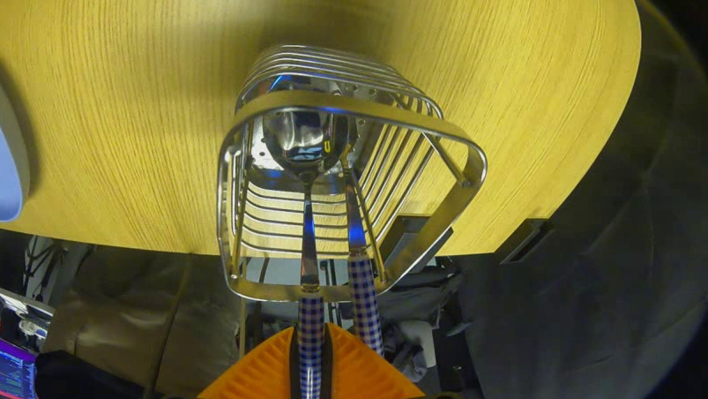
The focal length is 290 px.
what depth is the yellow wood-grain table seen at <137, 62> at The camera is 10.5 centimetres from the yellow wood-grain table seen at <137, 62>.
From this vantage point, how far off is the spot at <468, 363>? 91.2 centimetres, roughly.
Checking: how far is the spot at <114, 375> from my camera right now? It's roughly 19.7 centimetres from the lens.
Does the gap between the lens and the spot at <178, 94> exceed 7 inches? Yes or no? no
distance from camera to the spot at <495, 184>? Estimated at 23.0 centimetres.
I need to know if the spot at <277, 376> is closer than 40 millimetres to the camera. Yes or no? no
